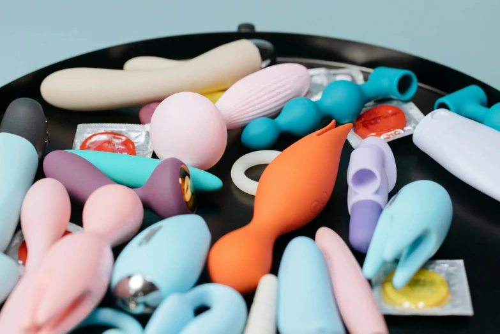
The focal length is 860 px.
Q1. Along whichever side is longest, how long is the purple silicone toy @ (152, 194), in millimeters?
A1. 102

Q2. Along whichever side is longest, how long is the condom packet @ (448, 306), in millimeters?
A2. 57

Q3. Along whichever side is longest, how long is the pink silicone toy @ (231, 111), in millimeters?
A3. 120

Q4. Along whichever side is longest, how long is the teal beaded anal toy @ (331, 107), in millimeters?
A4. 142

Q5. What's the actual width across the purple silicone toy @ (152, 194), in millimeters?
A5. 33

Q6. Planning a pinch grasp on the turquoise rabbit ears toy @ (410, 230): how wide is it, in millimeters?
A6. 40

Q7. Can I get the width of the teal beaded anal toy @ (331, 107), in millimeters?
A7. 29

Q8. Please tell me the depth of the condom packet @ (448, 306) as seen from the camera. Measure in millimeters.
A8. 509

